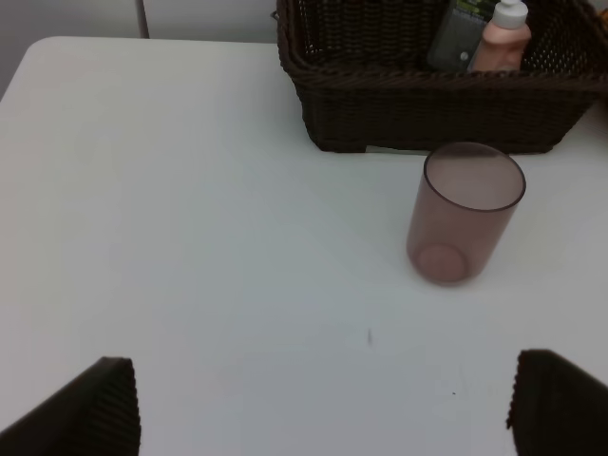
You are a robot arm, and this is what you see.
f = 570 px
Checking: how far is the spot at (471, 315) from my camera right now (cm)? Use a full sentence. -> Measured from the camera, the spot at (471, 315) is 43.1 centimetres away.
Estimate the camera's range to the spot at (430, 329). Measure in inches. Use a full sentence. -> The distance from the camera to the spot at (430, 329) is 16.6 inches.
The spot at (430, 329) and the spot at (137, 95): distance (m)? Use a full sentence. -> In the real scene, the spot at (430, 329) and the spot at (137, 95) are separated by 0.368 metres, point to point.
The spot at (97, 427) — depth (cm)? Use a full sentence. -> In camera coordinates, the spot at (97, 427) has a depth of 10.2 centimetres.
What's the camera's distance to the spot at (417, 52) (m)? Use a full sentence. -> The depth of the spot at (417, 52) is 0.634 metres.
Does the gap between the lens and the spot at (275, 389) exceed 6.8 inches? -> yes
